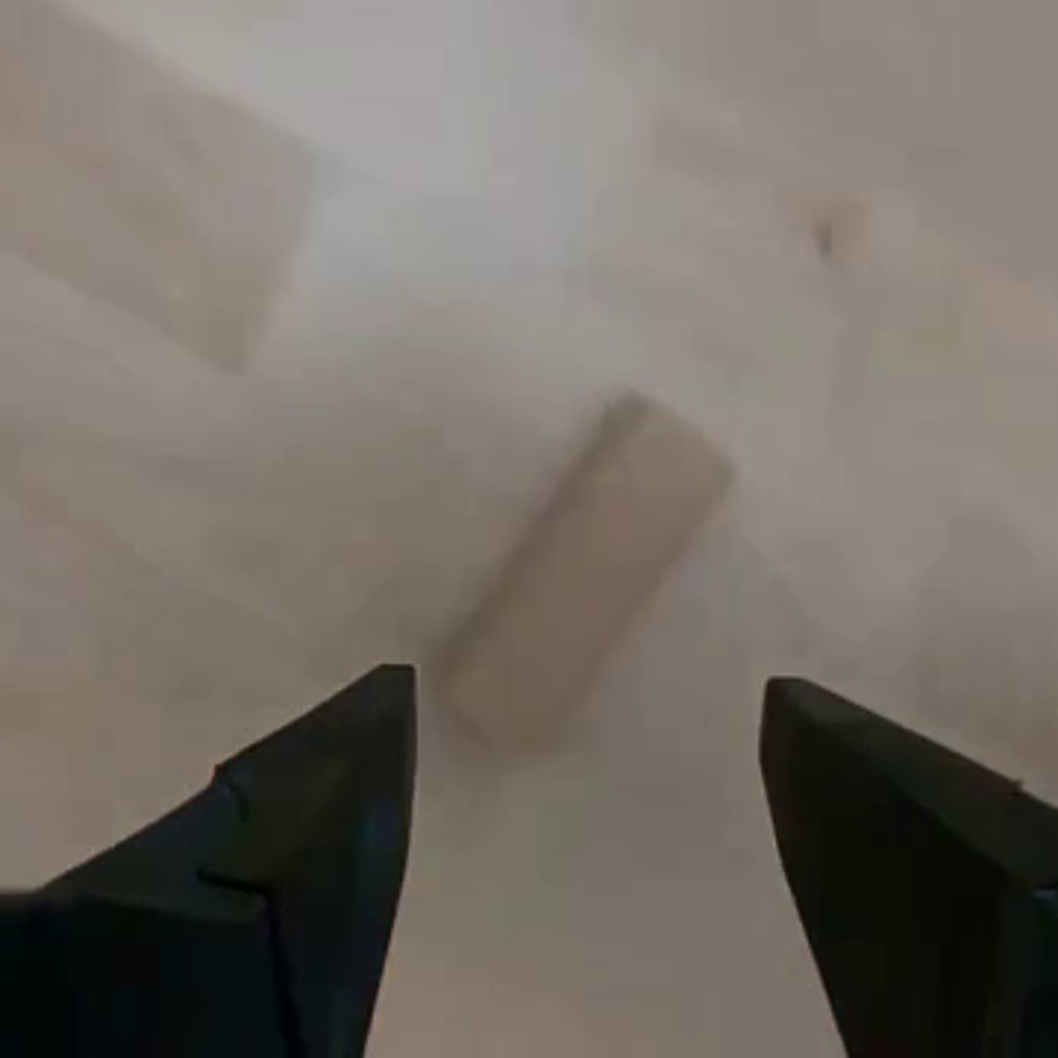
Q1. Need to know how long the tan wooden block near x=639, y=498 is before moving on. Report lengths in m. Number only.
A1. 0.082

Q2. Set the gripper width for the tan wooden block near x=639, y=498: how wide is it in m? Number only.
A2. 0.030

